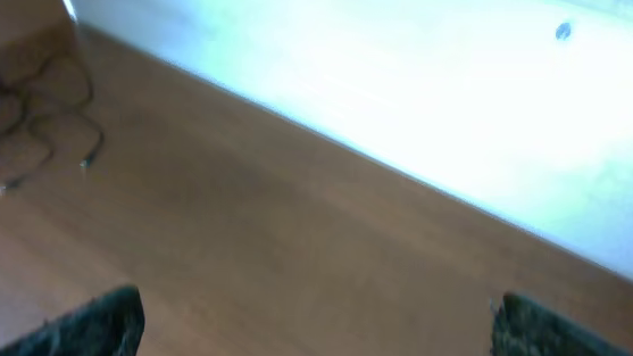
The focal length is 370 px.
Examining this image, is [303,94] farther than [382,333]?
Yes

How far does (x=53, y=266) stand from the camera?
0.53m

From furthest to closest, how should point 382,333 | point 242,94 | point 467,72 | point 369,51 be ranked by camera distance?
point 242,94
point 369,51
point 467,72
point 382,333

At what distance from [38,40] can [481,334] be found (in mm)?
1091

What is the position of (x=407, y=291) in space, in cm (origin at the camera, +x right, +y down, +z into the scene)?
(13.6, 17.0, 55.2)

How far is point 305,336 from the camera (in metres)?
0.50

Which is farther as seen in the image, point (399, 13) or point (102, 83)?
point (102, 83)

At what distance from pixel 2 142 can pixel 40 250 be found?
0.26m

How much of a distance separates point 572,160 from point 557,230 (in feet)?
0.51

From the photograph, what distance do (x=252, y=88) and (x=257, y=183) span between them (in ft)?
0.85

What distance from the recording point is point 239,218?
60.5 cm

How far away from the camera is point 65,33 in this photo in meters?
0.89

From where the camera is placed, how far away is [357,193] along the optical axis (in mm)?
659

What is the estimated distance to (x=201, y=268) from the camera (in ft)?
1.79

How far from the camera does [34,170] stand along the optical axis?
629 millimetres

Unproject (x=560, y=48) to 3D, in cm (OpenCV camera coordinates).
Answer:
(31.4, -16.7, 46.1)

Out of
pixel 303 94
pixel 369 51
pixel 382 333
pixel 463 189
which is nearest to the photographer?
pixel 382 333

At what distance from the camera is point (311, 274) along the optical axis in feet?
1.82

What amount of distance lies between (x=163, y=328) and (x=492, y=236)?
1.747 feet

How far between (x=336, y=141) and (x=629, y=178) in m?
0.47

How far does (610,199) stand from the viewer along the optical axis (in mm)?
556

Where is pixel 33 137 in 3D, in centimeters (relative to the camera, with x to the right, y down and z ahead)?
(-51.5, -7.5, 67.4)

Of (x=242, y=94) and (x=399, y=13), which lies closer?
(x=399, y=13)
